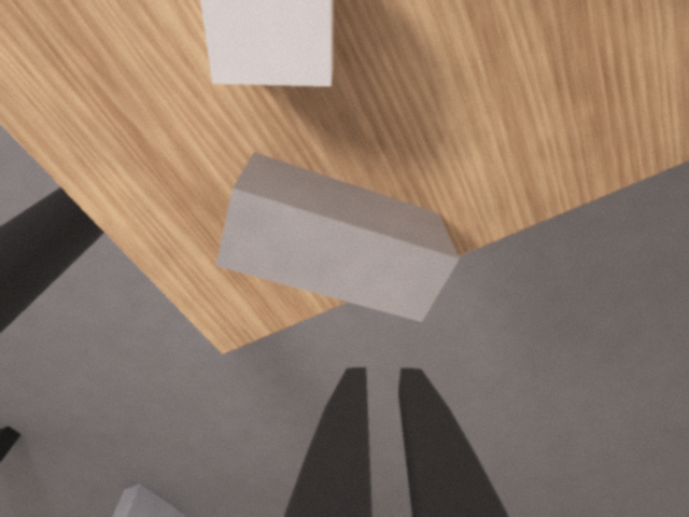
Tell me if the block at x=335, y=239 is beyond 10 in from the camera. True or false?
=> false
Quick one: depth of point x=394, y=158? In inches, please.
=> approx. 7.5 in
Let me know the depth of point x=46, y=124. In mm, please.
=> approx. 181 mm
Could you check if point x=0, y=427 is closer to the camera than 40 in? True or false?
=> false
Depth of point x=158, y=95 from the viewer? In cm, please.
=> approx. 17.4 cm
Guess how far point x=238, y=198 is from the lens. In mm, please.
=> approx. 154 mm
